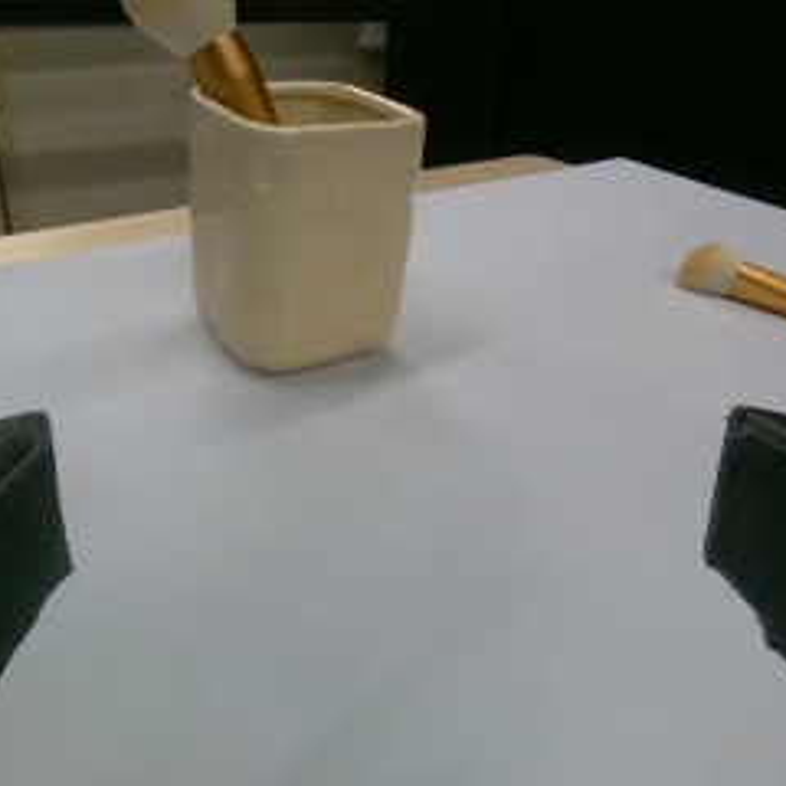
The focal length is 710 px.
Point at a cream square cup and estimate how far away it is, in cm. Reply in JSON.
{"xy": [302, 185], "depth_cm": 26.6}
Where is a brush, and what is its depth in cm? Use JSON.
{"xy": [715, 273], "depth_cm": 41.6}
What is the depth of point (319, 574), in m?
0.224
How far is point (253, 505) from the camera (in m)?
0.248
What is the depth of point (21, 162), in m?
1.407
